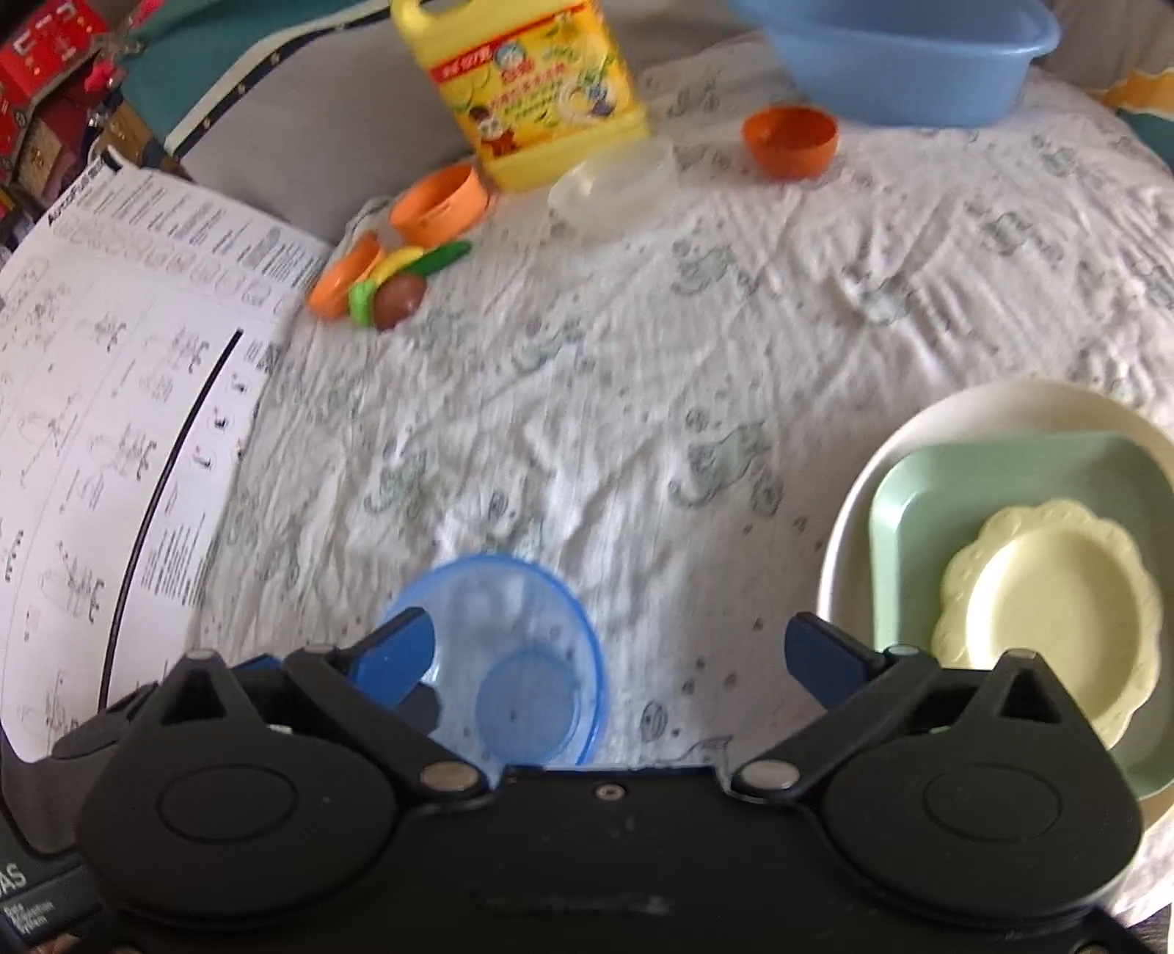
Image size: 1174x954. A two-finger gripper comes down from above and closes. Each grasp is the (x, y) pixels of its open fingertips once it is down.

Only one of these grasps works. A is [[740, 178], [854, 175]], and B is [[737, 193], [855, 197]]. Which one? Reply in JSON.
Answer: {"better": "A", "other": "slips"}

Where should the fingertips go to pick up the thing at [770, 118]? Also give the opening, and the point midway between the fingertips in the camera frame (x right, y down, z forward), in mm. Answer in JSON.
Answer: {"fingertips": [[738, 176], [858, 164]], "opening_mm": 82, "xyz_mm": [124, -206, 299]}

